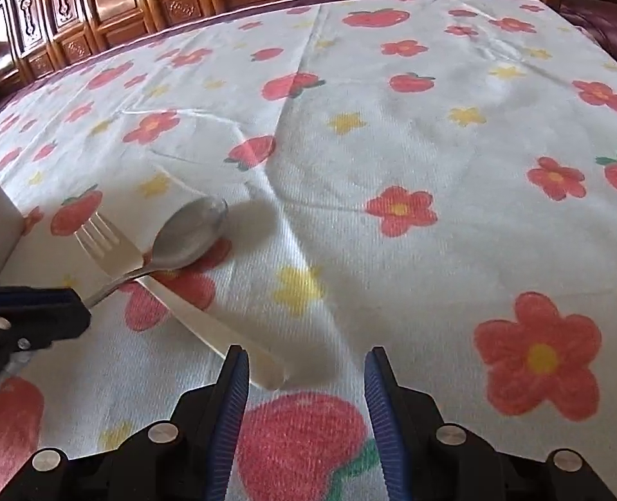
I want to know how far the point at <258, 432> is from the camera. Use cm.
13.4 cm, roughly.
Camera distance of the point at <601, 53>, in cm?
Depth: 29.0 cm.
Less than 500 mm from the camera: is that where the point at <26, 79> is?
no
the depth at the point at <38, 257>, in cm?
Estimated at 23.5 cm.
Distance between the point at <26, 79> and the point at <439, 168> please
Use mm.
The distance is about 1801 mm.
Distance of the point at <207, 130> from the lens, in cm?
28.9 cm from the camera.
